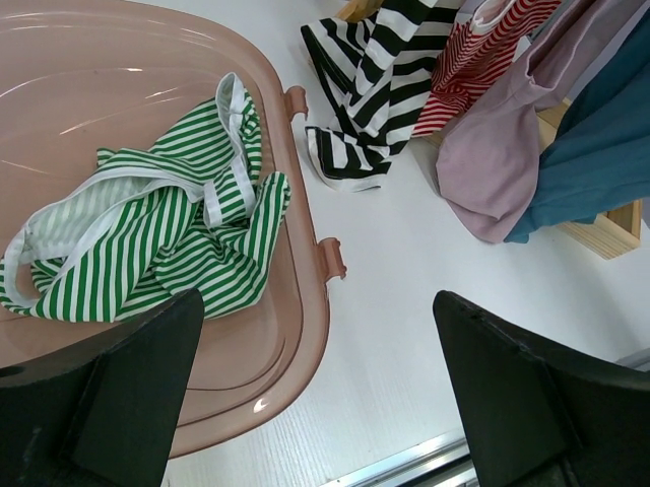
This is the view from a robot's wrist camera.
Between the spot at pixel (x=281, y=63) and the spot at pixel (x=325, y=456), which is at greater depth? Answer in a sentence.

Of the spot at pixel (x=281, y=63) and the spot at pixel (x=325, y=456), the one with the larger depth is the spot at pixel (x=281, y=63).

Find the distance between the spot at pixel (x=268, y=342) and the camera. Answer in a sentence.

The estimated depth of the spot at pixel (x=268, y=342) from the camera is 39.0 centimeters.

Distance of the spot at pixel (x=253, y=279) from the lens? Answer in a sentence.

The camera is separated from the spot at pixel (x=253, y=279) by 37.6 centimeters.

I'd like the distance from the camera to the spot at pixel (x=313, y=464). Answer in a sentence.

The picture puts the spot at pixel (x=313, y=464) at a depth of 37.5 centimeters.

Where along the depth axis is the spot at pixel (x=235, y=326), counting from the camera? Answer in a sentence.

The spot at pixel (x=235, y=326) is at a depth of 40.2 centimeters.

